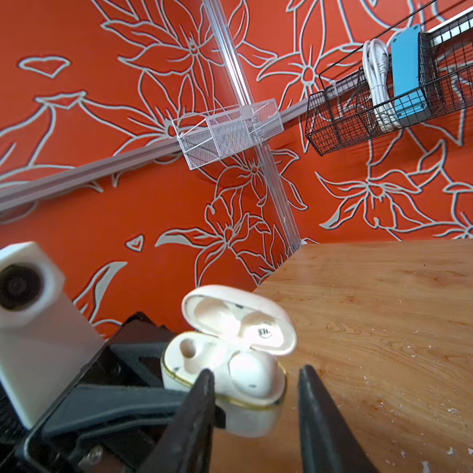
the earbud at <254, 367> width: 0.017 m
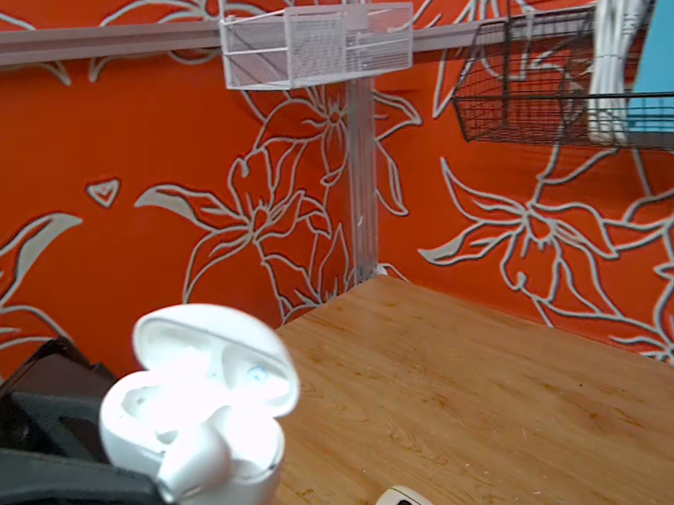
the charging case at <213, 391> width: 0.046 m
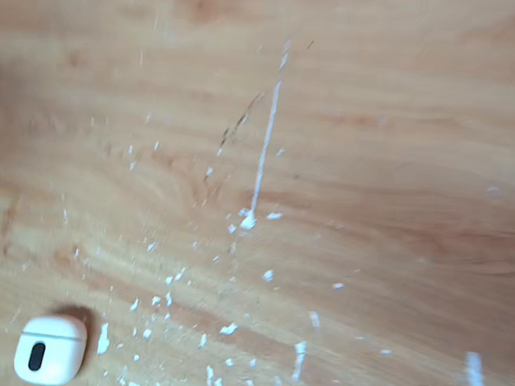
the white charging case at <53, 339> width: 0.051 m
